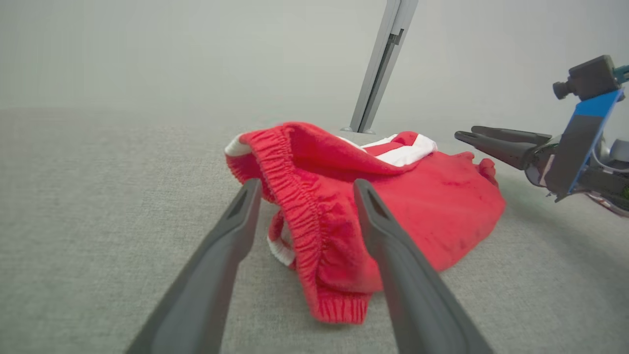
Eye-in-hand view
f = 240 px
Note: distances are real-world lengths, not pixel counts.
Please compute the straight-line distance between the spot at pixel (x=308, y=47) and the spot at pixel (x=583, y=244). Round it.
Roughly 56 cm
Tell me which of the spot at pixel (x=320, y=25) and the spot at pixel (x=583, y=244) is more distant from the lens.
The spot at pixel (x=320, y=25)
Tell me: the spot at pixel (x=138, y=57) or the spot at pixel (x=555, y=128), which is nearer the camera?
The spot at pixel (x=138, y=57)
Would you say the spot at pixel (x=308, y=47) lies more than 90 cm from where the camera is? (Y/N)
N
Compute the depth of the spot at pixel (x=299, y=59) in camera coordinates. Round it.
Roughly 56 cm
